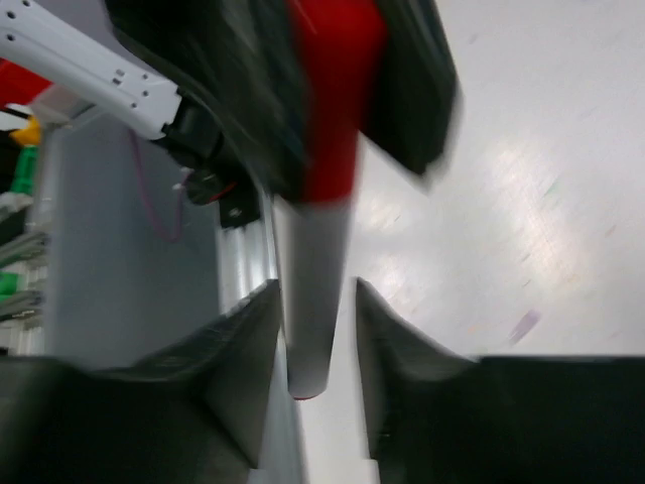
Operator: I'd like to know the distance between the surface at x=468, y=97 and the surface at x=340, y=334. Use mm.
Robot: 314
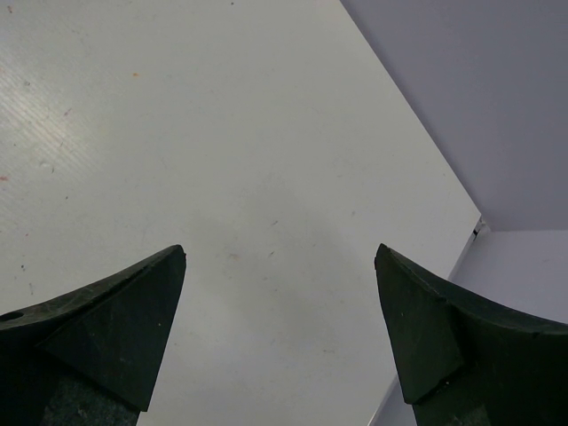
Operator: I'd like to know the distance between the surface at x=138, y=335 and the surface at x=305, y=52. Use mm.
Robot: 428
